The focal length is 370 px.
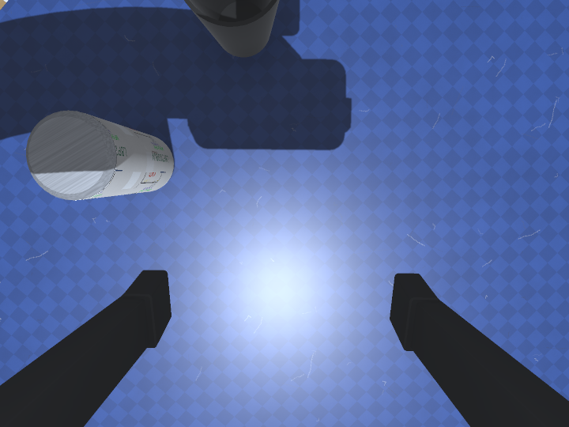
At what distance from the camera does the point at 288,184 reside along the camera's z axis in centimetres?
35.4

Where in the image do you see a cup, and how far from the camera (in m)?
(239, 32), 0.260 m

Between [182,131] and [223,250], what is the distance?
0.119m

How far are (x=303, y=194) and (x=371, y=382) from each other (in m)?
0.205

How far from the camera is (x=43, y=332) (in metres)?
0.362

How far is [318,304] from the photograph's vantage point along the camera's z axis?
1.202ft

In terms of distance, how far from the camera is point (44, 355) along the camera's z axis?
8.7 centimetres

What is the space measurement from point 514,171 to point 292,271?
0.776 feet

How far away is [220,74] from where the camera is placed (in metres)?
0.342

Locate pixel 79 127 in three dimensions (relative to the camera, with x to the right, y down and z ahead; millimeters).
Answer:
(-119, -50, 214)

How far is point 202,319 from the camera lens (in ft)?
1.197

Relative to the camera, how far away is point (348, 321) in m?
0.369

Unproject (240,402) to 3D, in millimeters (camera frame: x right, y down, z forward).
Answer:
(-45, 192, 375)

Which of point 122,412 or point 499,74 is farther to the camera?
point 122,412

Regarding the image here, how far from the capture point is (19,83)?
338 mm

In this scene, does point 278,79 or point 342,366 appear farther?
point 342,366

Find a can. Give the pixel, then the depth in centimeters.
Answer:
(95, 157), 21.6 centimeters

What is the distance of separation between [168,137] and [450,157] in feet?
0.885

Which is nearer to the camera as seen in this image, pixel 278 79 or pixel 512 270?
pixel 278 79
